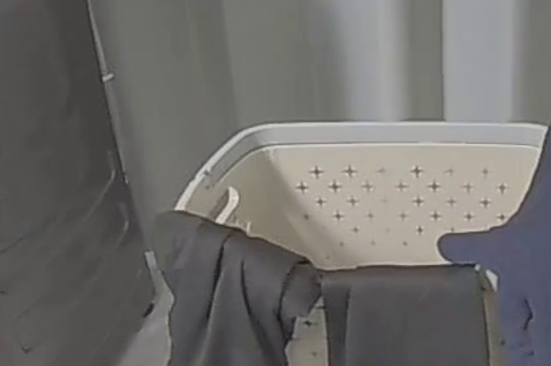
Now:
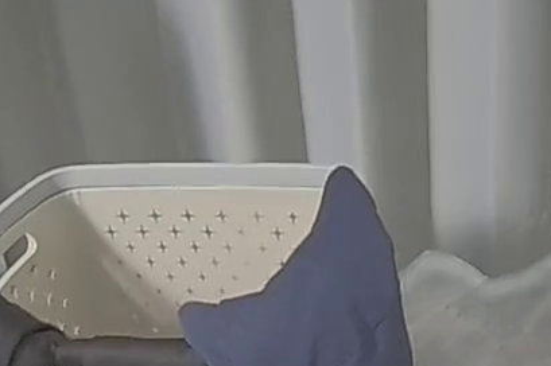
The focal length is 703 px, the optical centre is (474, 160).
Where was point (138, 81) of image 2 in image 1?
[290, 56]
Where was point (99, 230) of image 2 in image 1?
[290, 186]
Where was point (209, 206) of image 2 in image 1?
[405, 161]
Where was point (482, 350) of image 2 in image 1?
out of view
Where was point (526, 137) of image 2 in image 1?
out of view
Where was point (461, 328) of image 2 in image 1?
out of view
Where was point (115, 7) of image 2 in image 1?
out of view
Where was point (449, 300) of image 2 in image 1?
out of view
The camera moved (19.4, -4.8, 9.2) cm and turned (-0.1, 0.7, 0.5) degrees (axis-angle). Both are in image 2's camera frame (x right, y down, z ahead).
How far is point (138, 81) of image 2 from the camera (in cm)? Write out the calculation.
Same point in image 1: (290, 56)
Lens distortion: too large to triangulate
Depth: about 98.7 cm
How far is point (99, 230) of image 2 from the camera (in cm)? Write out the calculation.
Same point in image 1: (290, 186)
Lens distortion: too large to triangulate
Depth: about 74.3 cm
